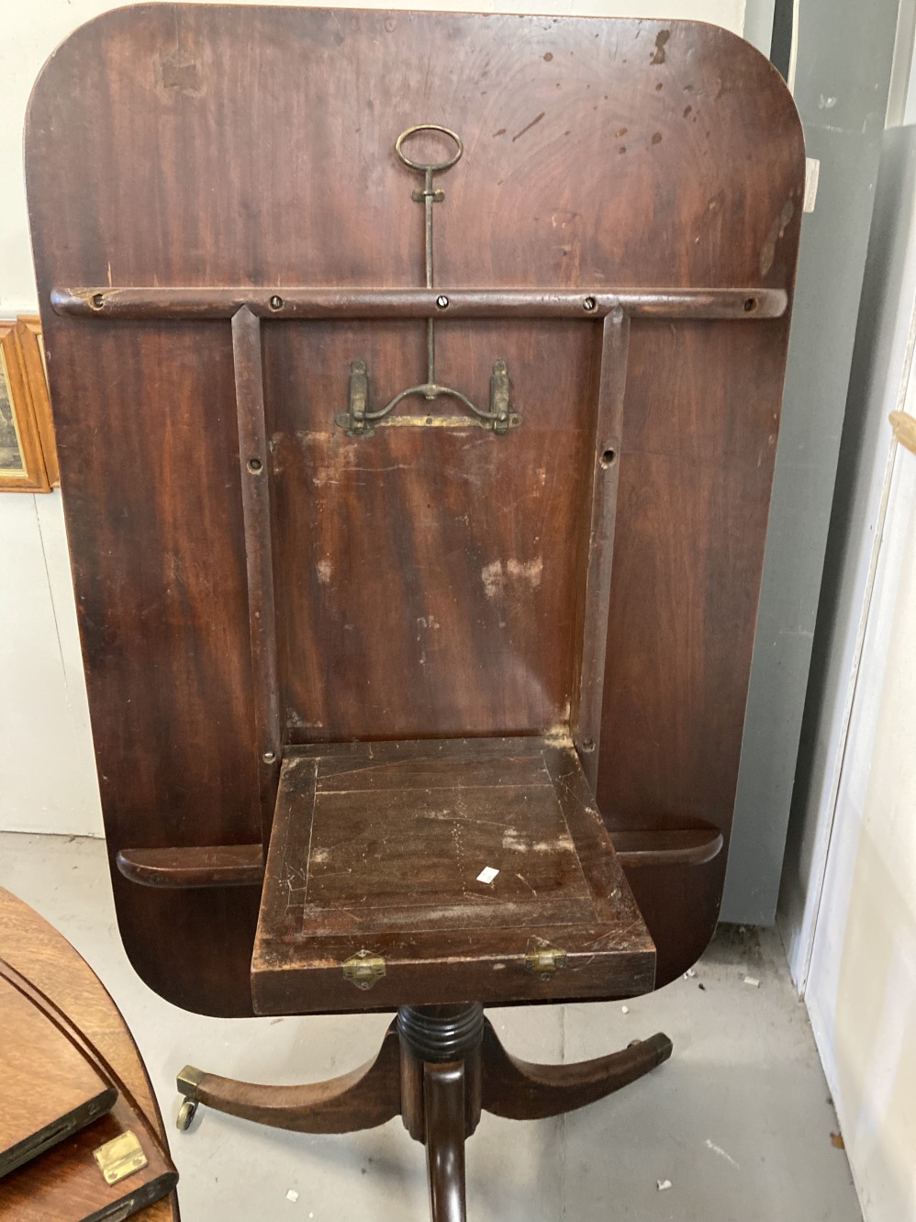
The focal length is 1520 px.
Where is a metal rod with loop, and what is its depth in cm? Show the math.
Location: (429, 387)
Endpoints: (427, 421), (429, 124)
Size in the image = sqrt((429 - 427)**2 + (421 - 124)**2) = 297 px
Actual size ~ 33.4 cm
Depth = focal length * actual size / size in the image = 1520 * 33.4 / 297 = 170.9 cm
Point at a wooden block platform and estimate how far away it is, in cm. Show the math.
Location: (428, 887)
Endpoints: (266, 872), (629, 891)
Size in the image = sqrt((629 - 266)**2 + (891 - 872)**2) = 363 px
Actual size ~ 37.9 cm
Depth = focal length * actual size / size in the image = 1520 * 37.9 / 363 = 158.7 cm
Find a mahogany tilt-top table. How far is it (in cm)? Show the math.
Location: (410, 517)
Endpoints: (402, 12), (436, 1218)
Size in the image = sqrt((436 - 402)**2 + (1218 - 12)**2) = 1206 px
Actual size ~ 135.7 cm
Depth = focal length * actual size / size in the image = 1520 * 135.7 / 1206 = 171.0 cm
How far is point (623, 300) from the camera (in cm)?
166.6
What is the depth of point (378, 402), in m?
1.716
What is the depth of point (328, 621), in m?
1.812
